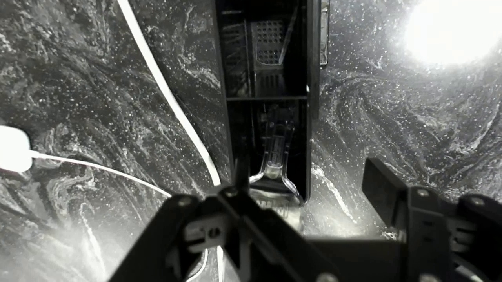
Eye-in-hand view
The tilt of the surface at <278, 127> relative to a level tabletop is 57 degrees.
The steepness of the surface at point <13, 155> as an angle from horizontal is 1 degree.
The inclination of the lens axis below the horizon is 64 degrees.
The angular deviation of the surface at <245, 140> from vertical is 5 degrees.
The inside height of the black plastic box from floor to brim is 10.3 cm.
